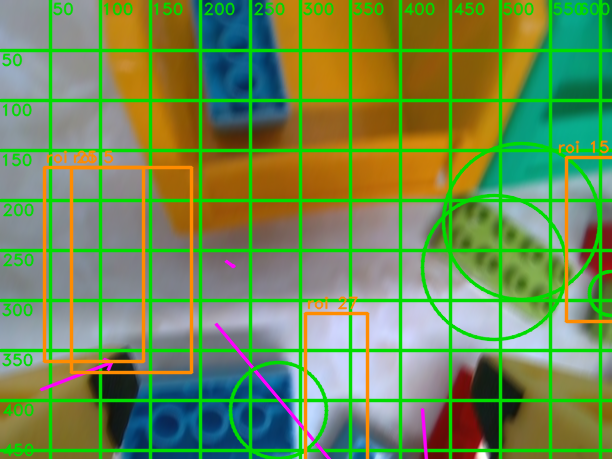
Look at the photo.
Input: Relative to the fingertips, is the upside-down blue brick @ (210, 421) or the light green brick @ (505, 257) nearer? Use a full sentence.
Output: The hand is nearer to either the upside-down blue brick @ (210, 421) or the light green brick @ (505, 257), and that one is the upside-down blue brick.
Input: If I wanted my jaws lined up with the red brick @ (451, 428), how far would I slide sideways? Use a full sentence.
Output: The left-right offset of the red brick @ (451, 428) with respect to the end effector is 66 millimeters right.
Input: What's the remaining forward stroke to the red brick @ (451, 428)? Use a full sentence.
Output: The fingertips would draw level with the red brick @ (451, 428) after a forward move of 40 millimeters.
